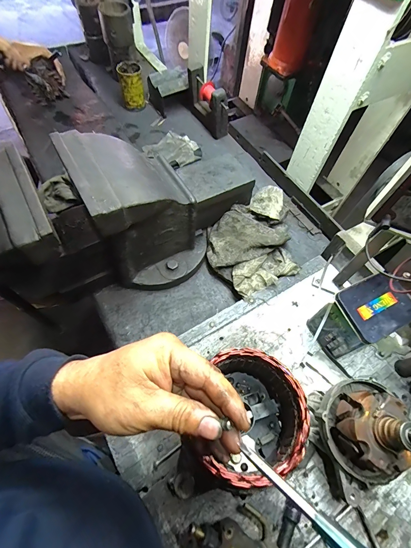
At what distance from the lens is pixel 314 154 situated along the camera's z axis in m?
0.809

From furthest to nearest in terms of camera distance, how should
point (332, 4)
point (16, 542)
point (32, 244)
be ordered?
point (332, 4) > point (32, 244) > point (16, 542)

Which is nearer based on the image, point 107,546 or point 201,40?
point 107,546

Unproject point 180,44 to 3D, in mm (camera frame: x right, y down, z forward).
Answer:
(-184, -1657, 2007)

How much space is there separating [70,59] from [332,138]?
1043mm

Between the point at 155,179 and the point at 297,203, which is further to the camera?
the point at 297,203

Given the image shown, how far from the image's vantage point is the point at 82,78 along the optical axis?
1077mm

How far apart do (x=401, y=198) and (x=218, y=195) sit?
326mm

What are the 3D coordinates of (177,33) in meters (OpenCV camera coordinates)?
(-0.206, -1.749, 2.024)

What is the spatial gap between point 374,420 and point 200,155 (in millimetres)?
777

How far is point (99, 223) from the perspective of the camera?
1.295ft

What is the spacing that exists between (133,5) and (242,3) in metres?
1.529

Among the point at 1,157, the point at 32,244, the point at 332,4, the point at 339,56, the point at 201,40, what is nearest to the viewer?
the point at 32,244

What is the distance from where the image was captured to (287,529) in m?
0.409

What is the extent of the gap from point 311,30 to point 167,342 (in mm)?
1019

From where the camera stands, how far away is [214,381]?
0.209 m

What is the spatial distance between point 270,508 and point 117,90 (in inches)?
47.78

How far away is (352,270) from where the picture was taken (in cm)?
56.6

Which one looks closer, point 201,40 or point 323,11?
point 323,11

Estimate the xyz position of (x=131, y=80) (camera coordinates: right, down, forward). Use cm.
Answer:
(-23.1, -59.9, 86.1)

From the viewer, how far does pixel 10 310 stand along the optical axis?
1.493 metres

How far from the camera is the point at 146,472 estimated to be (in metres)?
0.447

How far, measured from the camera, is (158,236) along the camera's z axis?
1.790 ft
